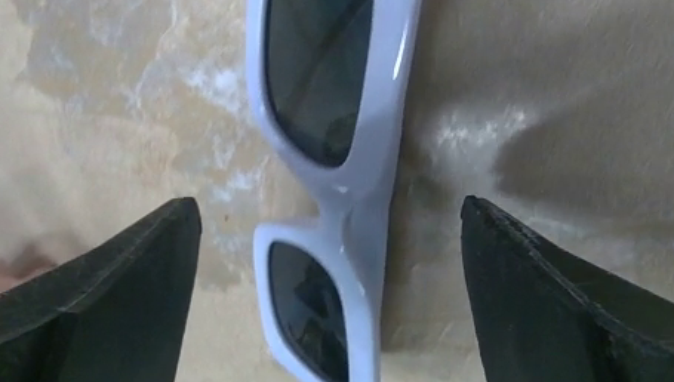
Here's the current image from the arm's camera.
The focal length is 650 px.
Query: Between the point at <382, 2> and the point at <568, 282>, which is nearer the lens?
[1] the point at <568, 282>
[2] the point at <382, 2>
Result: 1
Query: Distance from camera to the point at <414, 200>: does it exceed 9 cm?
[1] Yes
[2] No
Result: 1
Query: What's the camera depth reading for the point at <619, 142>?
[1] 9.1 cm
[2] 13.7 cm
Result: 2
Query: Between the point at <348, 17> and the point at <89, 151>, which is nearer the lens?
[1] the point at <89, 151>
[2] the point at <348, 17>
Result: 2
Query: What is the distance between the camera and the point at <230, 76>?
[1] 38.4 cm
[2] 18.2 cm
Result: 2
